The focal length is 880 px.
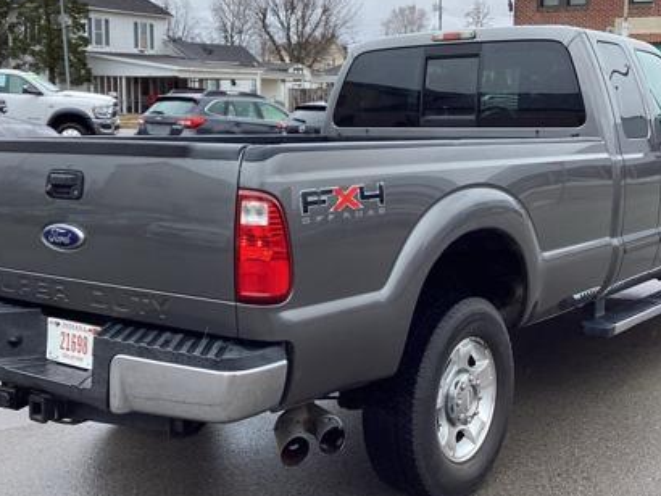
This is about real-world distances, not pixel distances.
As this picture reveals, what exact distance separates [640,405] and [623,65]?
6.16 ft

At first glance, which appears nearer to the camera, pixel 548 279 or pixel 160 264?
pixel 160 264

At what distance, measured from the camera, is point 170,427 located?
298 centimetres

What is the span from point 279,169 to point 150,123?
17.4m

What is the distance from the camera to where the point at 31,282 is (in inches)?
127

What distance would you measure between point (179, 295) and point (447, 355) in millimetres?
1118

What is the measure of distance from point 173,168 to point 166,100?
60.7ft

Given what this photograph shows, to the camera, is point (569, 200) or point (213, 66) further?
point (213, 66)

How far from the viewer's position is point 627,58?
493 cm

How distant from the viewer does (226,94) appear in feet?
69.2

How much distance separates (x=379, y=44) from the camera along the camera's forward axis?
5317 millimetres

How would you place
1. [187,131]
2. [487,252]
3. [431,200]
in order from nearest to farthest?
1. [431,200]
2. [487,252]
3. [187,131]

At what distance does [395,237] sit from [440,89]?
2129 mm

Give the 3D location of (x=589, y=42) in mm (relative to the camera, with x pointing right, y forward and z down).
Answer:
(1360, 4562, -1080)

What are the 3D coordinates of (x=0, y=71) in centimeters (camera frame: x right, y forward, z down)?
(-822, 2205, -441)

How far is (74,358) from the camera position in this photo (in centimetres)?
313

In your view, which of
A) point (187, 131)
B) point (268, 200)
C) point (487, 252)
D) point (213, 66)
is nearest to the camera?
point (268, 200)

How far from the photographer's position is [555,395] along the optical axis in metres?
4.96

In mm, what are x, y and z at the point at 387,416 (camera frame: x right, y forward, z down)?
(214, 3312, 627)

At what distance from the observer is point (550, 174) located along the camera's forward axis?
12.8ft

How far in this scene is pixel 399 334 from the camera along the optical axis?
10.2 ft

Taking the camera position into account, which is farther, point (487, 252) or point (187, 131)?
point (187, 131)

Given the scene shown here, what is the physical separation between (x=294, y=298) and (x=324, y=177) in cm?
40
